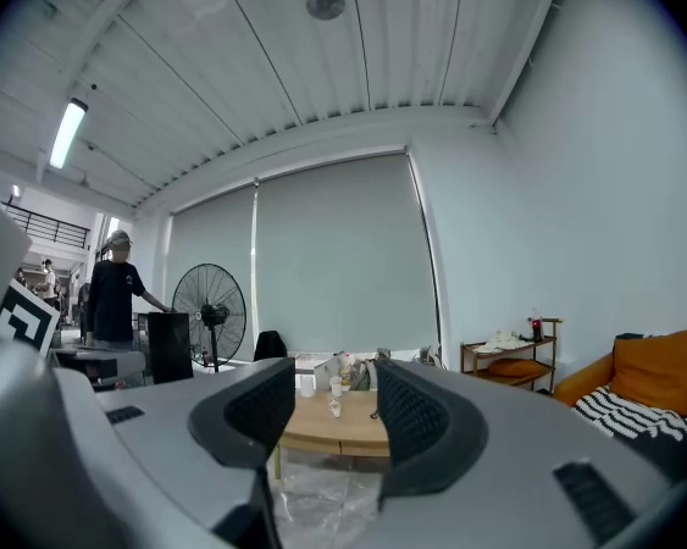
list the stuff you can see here a wooden table with cups and other clutter, a big black fan, a person in a cap, large window blinds, a small wooden shelf, an orange sofa with striped fabric, a ceiling light and the gripper's jaws.
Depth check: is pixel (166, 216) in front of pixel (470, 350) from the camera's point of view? nope
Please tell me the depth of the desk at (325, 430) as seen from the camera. Close to 0.74 m.
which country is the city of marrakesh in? marrakesh is in morocco.
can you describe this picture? a wide, fisheye view from a gripper shows a white room with a low wooden table between the jaws, a person in a cap standing by a big black fan on the left, and part of an orange sofa on the right.
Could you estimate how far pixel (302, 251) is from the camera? Its depth is about 1.74 m.
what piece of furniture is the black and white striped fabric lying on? the orange sofa
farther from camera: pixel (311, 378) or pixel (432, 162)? I'd go with pixel (432, 162).
